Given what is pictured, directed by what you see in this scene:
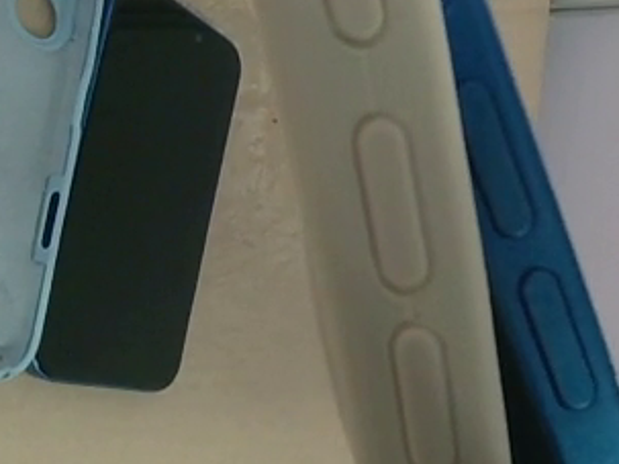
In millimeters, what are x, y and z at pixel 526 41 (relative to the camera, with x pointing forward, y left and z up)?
(702, -191, 168)

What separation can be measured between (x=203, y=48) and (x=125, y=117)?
0.166 ft

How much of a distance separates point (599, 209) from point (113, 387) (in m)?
0.58

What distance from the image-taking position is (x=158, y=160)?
0.32 m

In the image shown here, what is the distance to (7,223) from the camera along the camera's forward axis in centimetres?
27.0

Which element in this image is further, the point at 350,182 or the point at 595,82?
the point at 595,82

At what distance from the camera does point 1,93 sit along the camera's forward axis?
26.7 cm

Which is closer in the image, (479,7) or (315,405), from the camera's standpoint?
(479,7)

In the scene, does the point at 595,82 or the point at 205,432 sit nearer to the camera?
the point at 205,432

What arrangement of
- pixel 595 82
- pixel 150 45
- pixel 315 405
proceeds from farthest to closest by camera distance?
pixel 595 82
pixel 315 405
pixel 150 45

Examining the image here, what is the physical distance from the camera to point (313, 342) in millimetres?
431

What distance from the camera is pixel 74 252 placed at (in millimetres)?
287

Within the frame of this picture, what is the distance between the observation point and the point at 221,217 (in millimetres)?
365

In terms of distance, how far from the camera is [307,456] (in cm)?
43.0

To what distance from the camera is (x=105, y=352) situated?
0.30 m

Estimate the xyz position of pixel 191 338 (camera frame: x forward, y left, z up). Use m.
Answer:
(0.350, 0.049, -0.046)

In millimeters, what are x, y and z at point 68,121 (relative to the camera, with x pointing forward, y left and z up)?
(284, 78, 35)

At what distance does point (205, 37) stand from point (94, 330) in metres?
0.12

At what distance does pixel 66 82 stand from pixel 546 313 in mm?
251

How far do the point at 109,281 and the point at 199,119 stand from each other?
0.250ft

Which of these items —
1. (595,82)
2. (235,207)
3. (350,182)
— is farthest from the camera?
(595,82)

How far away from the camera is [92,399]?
1.005 ft

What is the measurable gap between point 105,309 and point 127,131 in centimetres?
6.4
